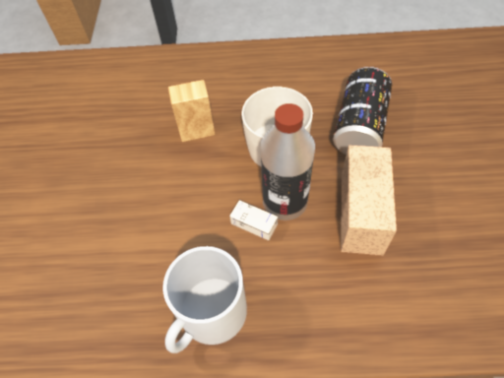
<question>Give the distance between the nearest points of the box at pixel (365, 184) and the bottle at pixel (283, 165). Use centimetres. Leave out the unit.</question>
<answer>4.5</answer>
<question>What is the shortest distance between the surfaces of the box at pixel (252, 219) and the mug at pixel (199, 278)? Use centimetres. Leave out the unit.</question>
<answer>7.0</answer>
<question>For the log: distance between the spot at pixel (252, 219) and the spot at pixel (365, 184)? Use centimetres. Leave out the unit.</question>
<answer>14.5</answer>
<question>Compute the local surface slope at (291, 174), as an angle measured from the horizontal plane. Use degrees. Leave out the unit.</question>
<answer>90</answer>
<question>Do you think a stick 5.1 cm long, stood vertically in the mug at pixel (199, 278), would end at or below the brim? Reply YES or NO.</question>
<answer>YES</answer>
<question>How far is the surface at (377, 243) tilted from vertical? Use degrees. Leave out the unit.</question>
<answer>0</answer>
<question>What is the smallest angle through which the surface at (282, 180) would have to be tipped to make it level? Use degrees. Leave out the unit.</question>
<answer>90</answer>
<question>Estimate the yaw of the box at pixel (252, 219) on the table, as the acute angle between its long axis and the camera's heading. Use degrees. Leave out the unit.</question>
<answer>59</answer>
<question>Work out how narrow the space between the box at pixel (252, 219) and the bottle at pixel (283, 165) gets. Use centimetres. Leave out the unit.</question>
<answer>0.7</answer>
